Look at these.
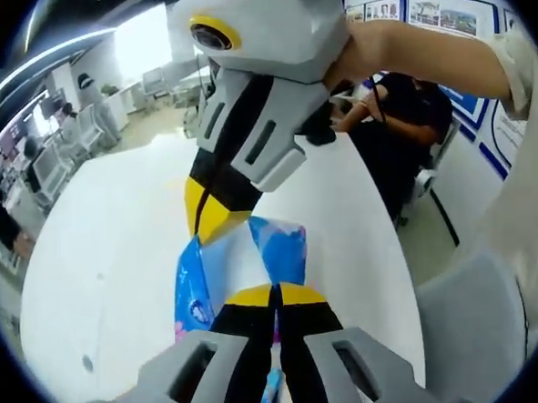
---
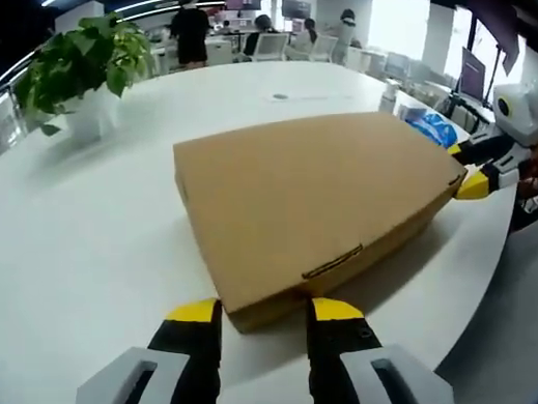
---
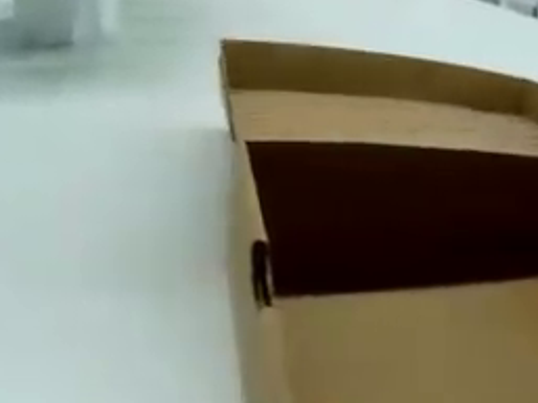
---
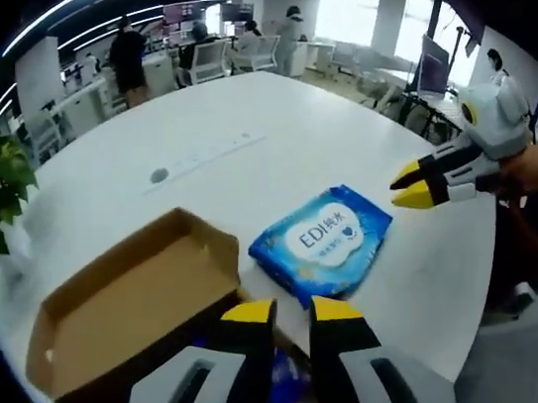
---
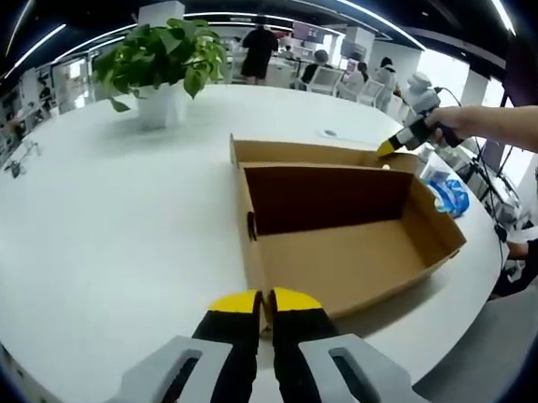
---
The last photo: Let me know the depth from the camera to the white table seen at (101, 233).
Approx. 206 millimeters.

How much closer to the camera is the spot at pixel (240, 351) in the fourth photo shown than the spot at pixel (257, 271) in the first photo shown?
67 millimeters.

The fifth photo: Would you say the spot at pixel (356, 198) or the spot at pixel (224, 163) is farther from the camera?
The spot at pixel (224, 163).

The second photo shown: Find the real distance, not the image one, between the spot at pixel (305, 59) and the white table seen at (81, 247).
Approx. 3286 millimeters.

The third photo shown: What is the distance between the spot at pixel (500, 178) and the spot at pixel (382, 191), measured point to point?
Approx. 76 millimeters.

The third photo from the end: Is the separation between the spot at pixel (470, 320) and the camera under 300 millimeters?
Yep.

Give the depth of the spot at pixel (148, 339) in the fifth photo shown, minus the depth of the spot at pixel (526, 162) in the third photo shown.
-90 millimeters.

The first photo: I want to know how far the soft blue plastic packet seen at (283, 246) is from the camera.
Approx. 138 millimeters.

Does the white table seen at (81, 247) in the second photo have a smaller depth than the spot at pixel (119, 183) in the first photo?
Yep.

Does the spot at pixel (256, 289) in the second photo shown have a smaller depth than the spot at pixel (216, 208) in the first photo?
Yep.

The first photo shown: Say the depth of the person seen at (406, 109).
Approx. 703 millimeters.

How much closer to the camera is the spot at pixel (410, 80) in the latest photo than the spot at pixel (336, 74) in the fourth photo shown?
3538 millimeters.

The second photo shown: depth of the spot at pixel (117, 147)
Approx. 356 millimeters.

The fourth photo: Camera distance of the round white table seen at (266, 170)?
Approx. 385 millimeters.

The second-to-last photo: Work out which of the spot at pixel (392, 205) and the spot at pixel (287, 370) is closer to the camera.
The spot at pixel (287, 370).

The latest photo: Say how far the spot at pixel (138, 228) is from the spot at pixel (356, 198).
Approx. 311 millimeters.

